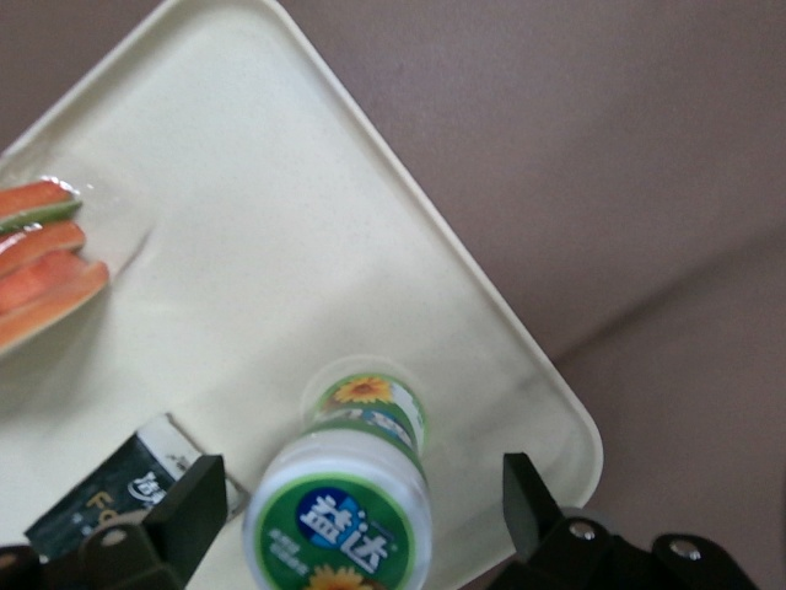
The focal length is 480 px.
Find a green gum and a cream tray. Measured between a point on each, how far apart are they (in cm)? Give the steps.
Green gum: pixel (350, 492), depth ≈ 12.8 cm
Cream tray: pixel (307, 221), depth ≈ 20.1 cm
Offset across the image ≈ 8.8 cm
Depth offset = 20.1 − 12.8 = 7.3 cm
Total distance = √(offset across the image² + depth offset²) = √(8.8² + 7.3²) = 11.4 cm
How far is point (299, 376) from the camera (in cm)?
21.0
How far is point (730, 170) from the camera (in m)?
0.188
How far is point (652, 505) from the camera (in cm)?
21.0
